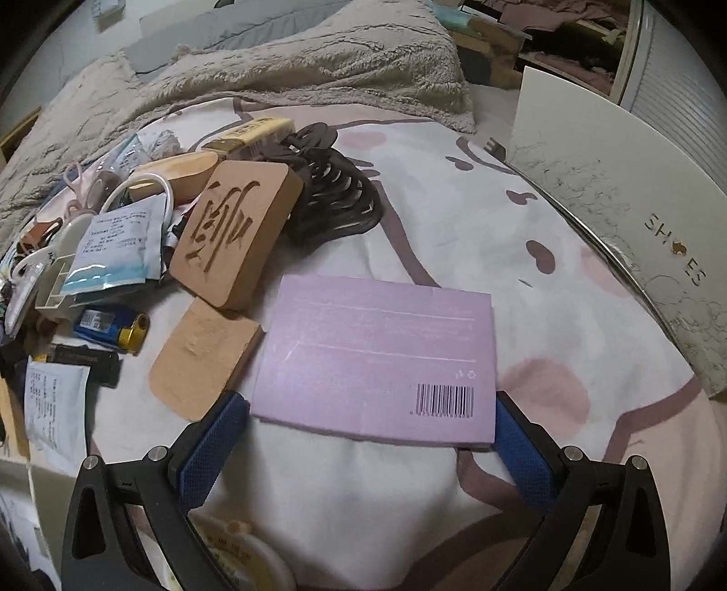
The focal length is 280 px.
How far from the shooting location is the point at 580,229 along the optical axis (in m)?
0.174

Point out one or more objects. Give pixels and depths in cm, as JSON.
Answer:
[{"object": "stiff purple box", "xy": [376, 355], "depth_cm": 10.3}]

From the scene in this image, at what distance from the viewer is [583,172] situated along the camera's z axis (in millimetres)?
152

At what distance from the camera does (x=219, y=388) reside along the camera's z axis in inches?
4.04

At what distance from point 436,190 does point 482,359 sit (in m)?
0.120

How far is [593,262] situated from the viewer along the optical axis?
0.460 feet

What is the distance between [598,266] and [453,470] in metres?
0.161

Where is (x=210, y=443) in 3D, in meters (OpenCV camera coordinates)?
(-0.050, 0.042, 0.073)

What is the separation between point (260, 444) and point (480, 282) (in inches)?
4.85

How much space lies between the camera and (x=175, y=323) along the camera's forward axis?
122 millimetres

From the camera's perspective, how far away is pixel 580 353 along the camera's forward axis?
106 mm

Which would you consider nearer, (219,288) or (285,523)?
(285,523)

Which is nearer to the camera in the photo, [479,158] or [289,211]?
[289,211]

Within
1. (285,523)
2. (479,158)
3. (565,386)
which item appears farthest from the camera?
(479,158)

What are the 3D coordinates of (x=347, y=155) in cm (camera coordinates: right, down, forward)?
(-1.3, -12.2, 19.4)

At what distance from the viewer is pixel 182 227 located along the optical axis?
0.141 meters

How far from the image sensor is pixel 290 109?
26.1 cm

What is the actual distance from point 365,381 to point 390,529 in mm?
56
